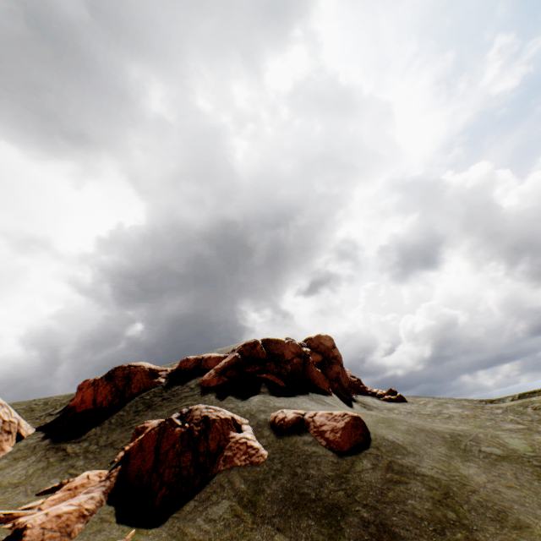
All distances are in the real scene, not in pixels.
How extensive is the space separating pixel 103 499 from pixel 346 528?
32.8ft

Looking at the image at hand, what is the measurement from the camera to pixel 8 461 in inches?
638

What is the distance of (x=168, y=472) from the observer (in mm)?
11875

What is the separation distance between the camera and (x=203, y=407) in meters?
15.2

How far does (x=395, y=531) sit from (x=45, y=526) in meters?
11.6

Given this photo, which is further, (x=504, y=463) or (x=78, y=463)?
(x=78, y=463)

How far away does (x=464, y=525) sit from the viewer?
8.54m

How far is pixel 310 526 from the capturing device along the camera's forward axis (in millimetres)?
9008

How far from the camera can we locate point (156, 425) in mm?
14703

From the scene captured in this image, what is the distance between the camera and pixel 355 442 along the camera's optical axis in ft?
41.2

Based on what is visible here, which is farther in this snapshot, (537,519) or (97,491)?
(97,491)

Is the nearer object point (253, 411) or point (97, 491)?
point (97, 491)

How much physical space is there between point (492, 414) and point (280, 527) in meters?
27.0

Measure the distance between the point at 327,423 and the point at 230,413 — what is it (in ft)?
17.6

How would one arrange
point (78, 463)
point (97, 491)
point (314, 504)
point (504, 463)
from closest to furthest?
point (314, 504) → point (97, 491) → point (504, 463) → point (78, 463)

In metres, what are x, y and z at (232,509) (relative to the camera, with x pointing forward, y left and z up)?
(10.08, 1.40, -8.90)

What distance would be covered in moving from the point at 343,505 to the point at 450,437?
913 centimetres

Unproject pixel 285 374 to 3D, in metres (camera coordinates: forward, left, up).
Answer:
(23.11, -1.26, -8.85)

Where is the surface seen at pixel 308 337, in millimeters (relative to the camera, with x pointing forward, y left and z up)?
(36125, -5137, -8975)

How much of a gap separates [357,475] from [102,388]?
22003 millimetres

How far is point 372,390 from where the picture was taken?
3369 centimetres

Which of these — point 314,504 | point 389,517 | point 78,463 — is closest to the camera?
point 389,517

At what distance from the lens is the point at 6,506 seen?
38.7ft
